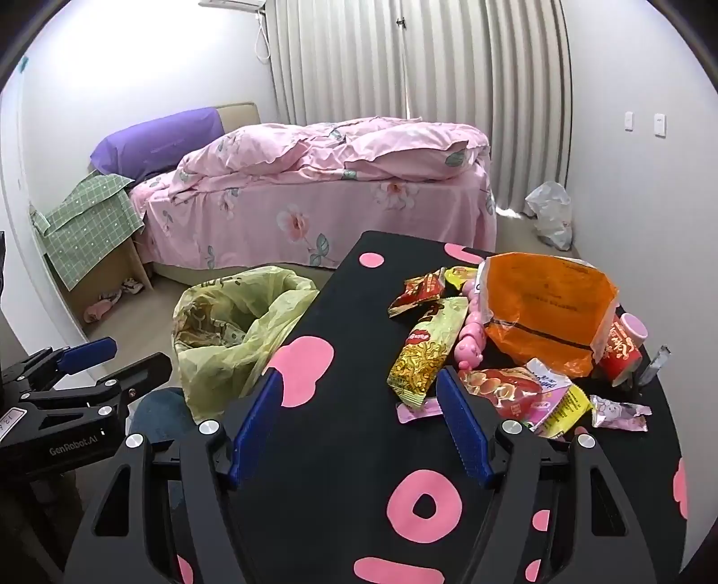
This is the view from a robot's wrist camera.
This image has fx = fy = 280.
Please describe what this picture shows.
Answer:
Dark robotic grippers with blue fingertips are positioned around a black table with pink shapes that holds assorted packets and wrappers, with a lined bin beside it and a bed with pink floral bedding in the background.
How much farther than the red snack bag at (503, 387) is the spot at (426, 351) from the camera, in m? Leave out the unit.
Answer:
0.045
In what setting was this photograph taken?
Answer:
The photograph was taken in a bedroom.
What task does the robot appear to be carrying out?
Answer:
Clearing items from a table
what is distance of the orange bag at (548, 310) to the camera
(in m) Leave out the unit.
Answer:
0.234
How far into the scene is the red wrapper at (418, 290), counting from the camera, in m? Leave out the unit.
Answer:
0.303
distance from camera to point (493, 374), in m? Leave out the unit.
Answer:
0.216
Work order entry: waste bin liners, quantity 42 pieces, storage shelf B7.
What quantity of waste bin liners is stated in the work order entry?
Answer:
42 pieces
